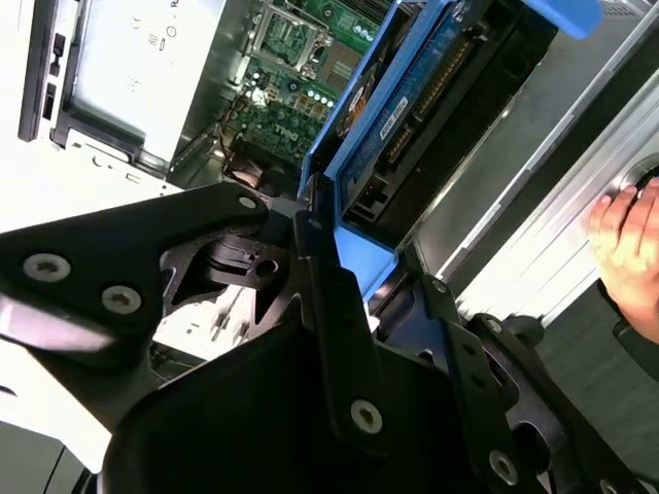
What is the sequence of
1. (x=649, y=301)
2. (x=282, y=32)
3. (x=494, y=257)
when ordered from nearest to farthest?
1. (x=494, y=257)
2. (x=282, y=32)
3. (x=649, y=301)

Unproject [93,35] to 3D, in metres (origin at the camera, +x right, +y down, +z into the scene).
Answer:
(-0.154, -0.137, 0.263)

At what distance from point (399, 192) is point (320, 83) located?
1.026ft

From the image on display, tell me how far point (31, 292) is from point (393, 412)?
0.201 feet

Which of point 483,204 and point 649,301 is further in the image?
point 649,301

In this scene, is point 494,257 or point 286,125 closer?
point 494,257

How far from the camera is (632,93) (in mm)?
259

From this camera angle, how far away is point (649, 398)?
1681mm

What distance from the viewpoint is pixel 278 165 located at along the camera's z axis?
0.388 metres

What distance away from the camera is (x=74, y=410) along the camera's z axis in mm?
63

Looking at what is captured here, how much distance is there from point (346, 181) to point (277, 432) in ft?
0.332

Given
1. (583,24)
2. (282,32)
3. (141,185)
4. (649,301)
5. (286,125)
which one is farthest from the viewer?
(649,301)

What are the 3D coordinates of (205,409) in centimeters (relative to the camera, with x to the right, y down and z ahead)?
(-1.9, 2.5, 6.3)

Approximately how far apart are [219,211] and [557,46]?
15.59 inches

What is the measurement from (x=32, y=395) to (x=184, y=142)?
28.5 cm

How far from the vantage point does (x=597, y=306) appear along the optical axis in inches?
57.05

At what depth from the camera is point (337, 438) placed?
0.202 ft

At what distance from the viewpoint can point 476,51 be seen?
0.113 m

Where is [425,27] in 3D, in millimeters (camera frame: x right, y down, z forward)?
(32, -71, 132)

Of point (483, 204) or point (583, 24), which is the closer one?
point (583, 24)

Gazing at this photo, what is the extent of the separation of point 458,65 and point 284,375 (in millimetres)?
96

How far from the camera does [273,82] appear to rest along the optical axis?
409mm

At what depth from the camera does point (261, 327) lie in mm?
107
